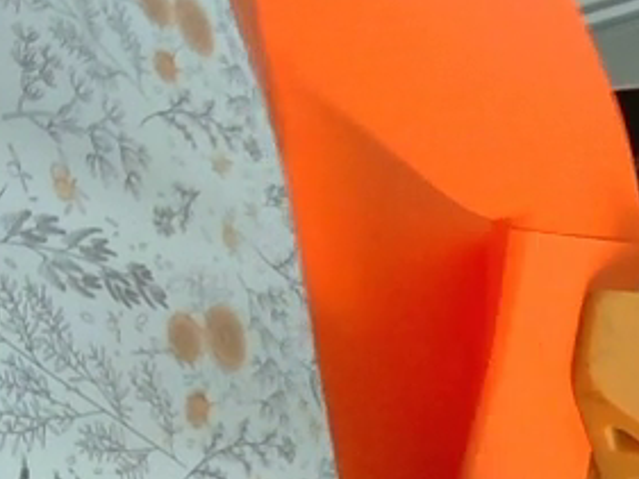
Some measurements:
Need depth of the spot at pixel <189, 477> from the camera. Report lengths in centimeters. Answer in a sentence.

In this image, the depth of the spot at pixel <189, 477> is roughly 46.9 centimeters.

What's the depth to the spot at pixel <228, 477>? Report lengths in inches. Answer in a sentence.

The estimated depth of the spot at pixel <228, 477> from the camera is 19.7 inches.

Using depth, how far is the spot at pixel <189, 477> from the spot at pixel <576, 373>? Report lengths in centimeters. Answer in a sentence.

In the real scene, the spot at pixel <189, 477> and the spot at pixel <576, 373> are separated by 38.0 centimeters, point to point.

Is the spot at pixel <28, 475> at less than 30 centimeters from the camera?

No

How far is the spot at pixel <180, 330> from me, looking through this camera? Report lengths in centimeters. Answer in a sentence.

From the viewpoint of this photo, the spot at pixel <180, 330> is 49.7 centimeters away.

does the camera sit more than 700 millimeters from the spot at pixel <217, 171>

No

